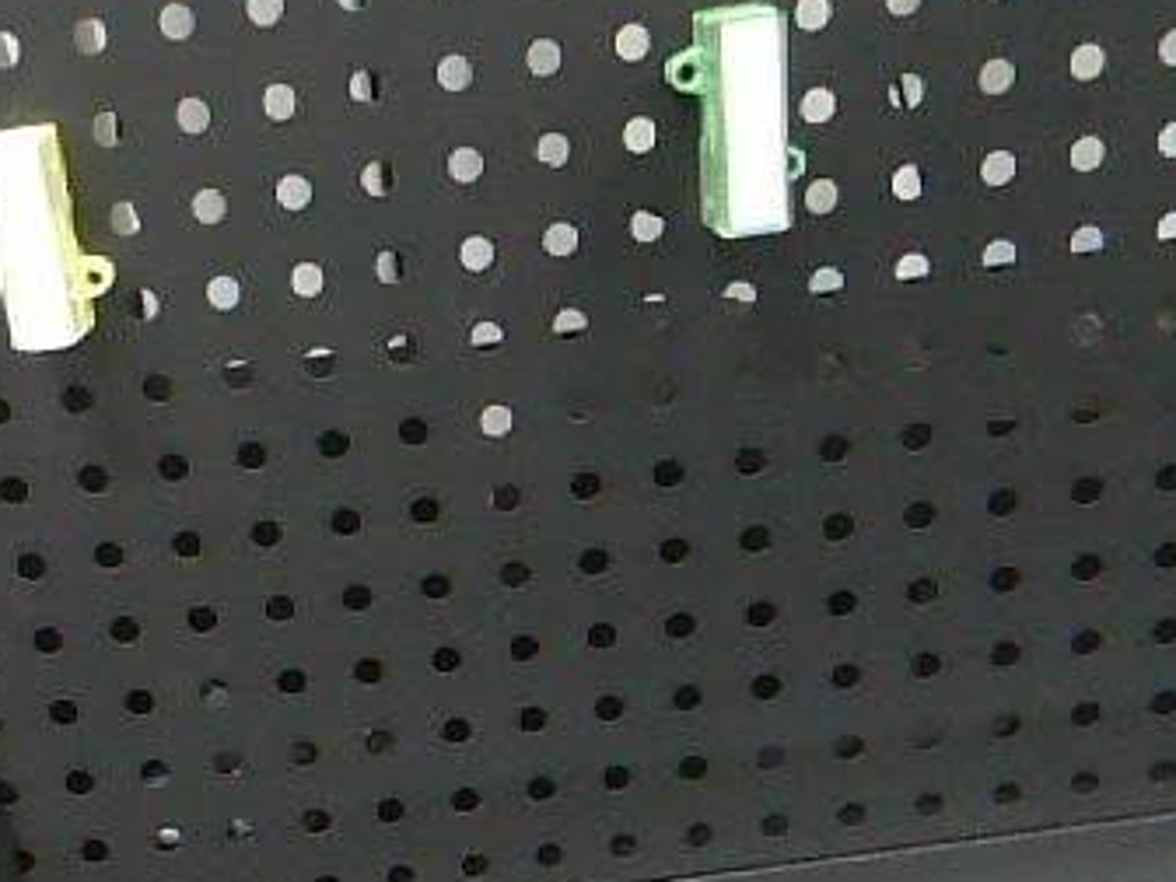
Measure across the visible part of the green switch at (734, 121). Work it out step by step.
Physical size ≈ 3.8 cm
Edge pixels: (721, 10), (749, 236)
Apparent size = √((749 − 721)² + (236 − 10)²) = 228 px
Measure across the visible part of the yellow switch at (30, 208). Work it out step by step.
Physical size ≈ 3.9 cm
Edge pixels: (6, 131), (74, 344)
Apparent size = √((74 − 6)² + (344 − 131)²) = 224 px
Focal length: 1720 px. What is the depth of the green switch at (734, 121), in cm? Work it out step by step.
Depth = focal length × physical size ÷ apparent size = 1720 × 3.8 ÷ 228 = 28.7 cm
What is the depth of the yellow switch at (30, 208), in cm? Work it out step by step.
Depth = focal length × physical size ÷ apparent size = 1720 × 3.9 ÷ 224 = 29.9 cm
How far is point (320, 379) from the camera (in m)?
0.33
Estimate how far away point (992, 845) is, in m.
0.36
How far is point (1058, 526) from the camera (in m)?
0.34
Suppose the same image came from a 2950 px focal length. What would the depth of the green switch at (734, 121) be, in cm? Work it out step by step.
Depth = focal length × physical size ÷ apparent size = 2950 × 3.8 ÷ 228 = 49.2 cm
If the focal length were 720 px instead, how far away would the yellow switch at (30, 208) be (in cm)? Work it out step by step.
Depth = focal length × physical size ÷ apparent size = 720 × 3.9 ÷ 224 = 12.5 cm
